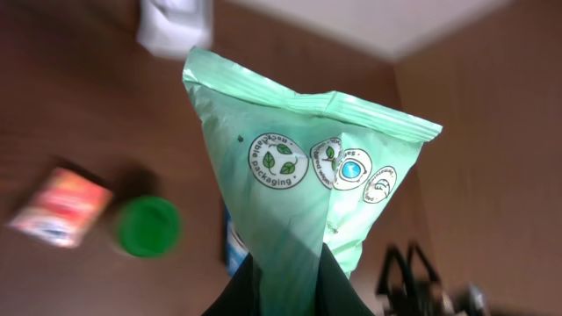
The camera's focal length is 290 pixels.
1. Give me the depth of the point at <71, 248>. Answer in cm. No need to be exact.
The point at <71, 248> appears at a camera distance of 33 cm.
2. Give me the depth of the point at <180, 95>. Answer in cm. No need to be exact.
The point at <180, 95> appears at a camera distance of 46 cm.
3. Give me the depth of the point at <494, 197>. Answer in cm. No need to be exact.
The point at <494, 197> appears at a camera distance of 78 cm.
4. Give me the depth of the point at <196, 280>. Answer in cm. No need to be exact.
The point at <196, 280> appears at a camera distance of 42 cm.
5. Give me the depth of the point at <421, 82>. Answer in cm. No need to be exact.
The point at <421, 82> appears at a camera distance of 91 cm.
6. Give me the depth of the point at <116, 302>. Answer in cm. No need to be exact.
The point at <116, 302> appears at a camera distance of 35 cm.
